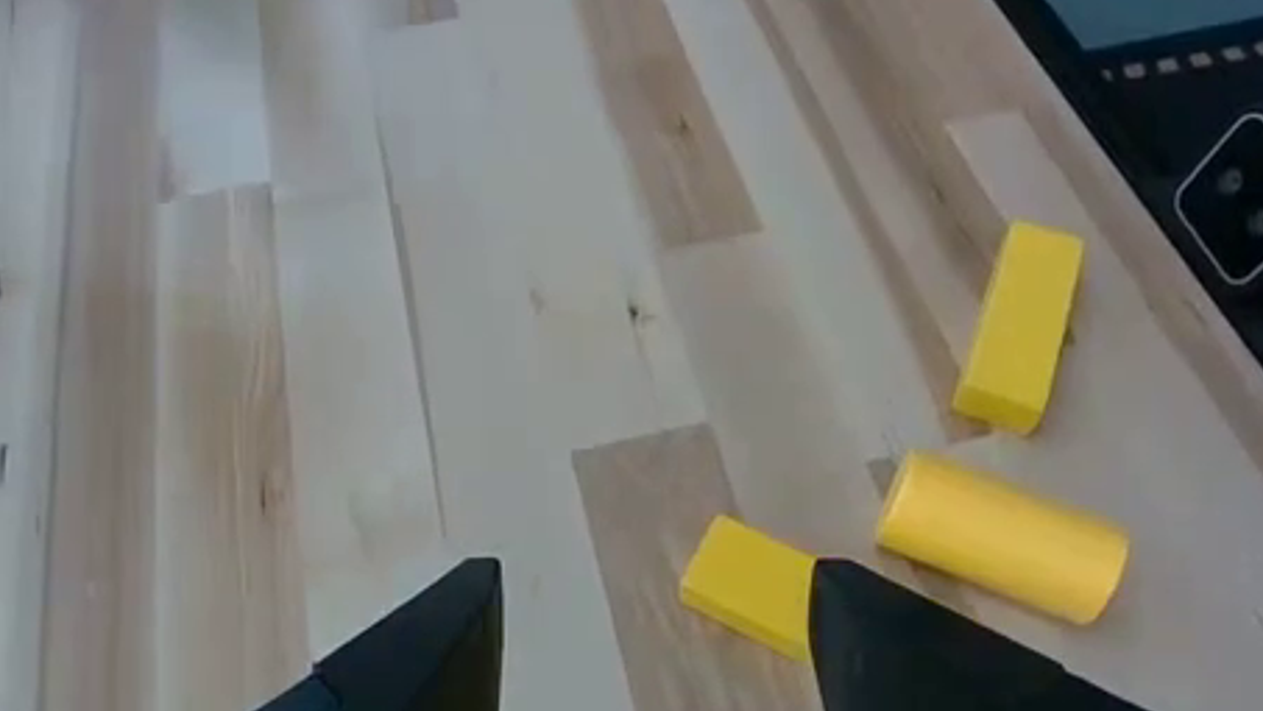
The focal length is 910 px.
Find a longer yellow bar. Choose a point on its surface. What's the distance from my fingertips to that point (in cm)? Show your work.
Where the fingertips would meet: at (663, 604), depth: about 11.0 cm
Longer yellow bar: at (1019, 327), depth: about 28.9 cm
Forward = object depth - fingertip depth = 28.9 - 11.0 = 17.9 cm
Right of the fingertips: about 13.1 cm
Down from the fingertips: about -5.7 cm
Distance = sqrt(forward^2 + right^2 + down^2) = sqrt(17.9^2 + 13.1^2 + (-5.7)^2) = 22.9 cm
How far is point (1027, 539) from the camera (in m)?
0.240
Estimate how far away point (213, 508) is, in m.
0.281
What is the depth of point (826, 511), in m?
0.275
